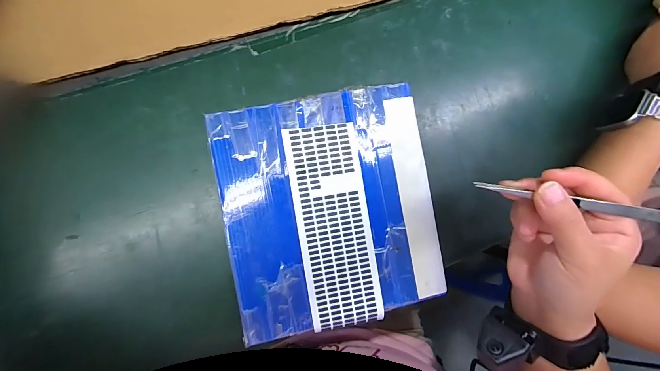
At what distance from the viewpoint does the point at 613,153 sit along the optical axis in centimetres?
29.9

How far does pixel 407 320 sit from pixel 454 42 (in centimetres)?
35.8

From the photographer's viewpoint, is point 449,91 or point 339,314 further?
point 449,91

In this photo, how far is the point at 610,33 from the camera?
0.34 metres

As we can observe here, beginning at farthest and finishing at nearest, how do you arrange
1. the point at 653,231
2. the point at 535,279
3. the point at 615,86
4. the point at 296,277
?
the point at 653,231 → the point at 615,86 → the point at 296,277 → the point at 535,279

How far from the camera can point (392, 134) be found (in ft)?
0.95

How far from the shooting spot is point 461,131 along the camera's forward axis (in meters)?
0.31

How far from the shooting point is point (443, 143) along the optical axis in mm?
307

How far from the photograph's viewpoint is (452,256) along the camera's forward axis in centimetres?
31.1

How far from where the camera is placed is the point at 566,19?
339 mm

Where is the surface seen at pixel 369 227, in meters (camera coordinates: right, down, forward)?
(0.036, 0.038, 0.282)

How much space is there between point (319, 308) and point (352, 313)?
0.100 ft

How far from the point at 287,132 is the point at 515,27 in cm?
26.4

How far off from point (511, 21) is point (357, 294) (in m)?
0.32

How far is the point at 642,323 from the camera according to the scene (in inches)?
10.83

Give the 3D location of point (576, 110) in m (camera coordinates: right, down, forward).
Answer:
(0.266, -0.081, 0.333)

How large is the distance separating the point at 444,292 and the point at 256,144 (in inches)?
8.86

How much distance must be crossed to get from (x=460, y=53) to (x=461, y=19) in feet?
0.11

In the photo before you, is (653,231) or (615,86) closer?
(615,86)

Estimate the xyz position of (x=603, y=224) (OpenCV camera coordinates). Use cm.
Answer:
(18.4, 2.7, 20.8)

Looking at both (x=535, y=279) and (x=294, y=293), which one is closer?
(x=535, y=279)

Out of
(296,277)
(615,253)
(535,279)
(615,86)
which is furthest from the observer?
(615,86)

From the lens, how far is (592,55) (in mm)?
342
